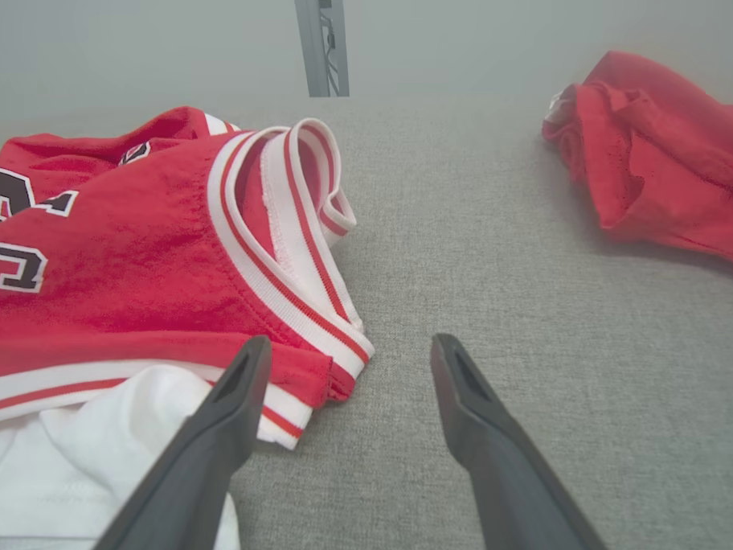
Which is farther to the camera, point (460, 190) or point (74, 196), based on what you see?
point (460, 190)

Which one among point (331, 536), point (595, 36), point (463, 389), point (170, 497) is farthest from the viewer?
point (595, 36)

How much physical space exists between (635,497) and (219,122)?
0.843ft

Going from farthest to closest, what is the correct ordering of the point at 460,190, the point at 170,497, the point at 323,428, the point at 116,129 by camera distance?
the point at 116,129
the point at 460,190
the point at 323,428
the point at 170,497

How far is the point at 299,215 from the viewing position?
161 mm

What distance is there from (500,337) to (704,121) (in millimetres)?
163

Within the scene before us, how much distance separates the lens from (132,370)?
0.14m

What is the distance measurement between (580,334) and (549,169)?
13.5 centimetres

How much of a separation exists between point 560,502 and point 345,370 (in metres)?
0.10

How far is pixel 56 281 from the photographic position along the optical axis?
6.56 inches

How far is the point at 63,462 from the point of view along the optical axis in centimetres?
13.2

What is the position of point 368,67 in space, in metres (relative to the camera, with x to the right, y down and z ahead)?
(0.002, -0.349, 0.704)

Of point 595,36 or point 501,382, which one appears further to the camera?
point 595,36

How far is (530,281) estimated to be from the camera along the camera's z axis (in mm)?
196

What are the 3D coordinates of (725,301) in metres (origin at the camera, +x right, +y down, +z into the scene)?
(0.163, 0.012, 0.184)

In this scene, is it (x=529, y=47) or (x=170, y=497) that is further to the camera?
(x=529, y=47)

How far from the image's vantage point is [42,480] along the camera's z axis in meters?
0.13

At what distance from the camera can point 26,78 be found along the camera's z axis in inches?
28.10

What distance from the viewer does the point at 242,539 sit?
0.402 feet

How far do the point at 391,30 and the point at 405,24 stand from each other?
0.02m

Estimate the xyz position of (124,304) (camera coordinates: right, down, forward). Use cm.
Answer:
(-10.4, 1.3, 16.6)

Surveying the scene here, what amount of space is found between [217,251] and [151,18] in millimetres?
699

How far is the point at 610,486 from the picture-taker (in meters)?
0.13
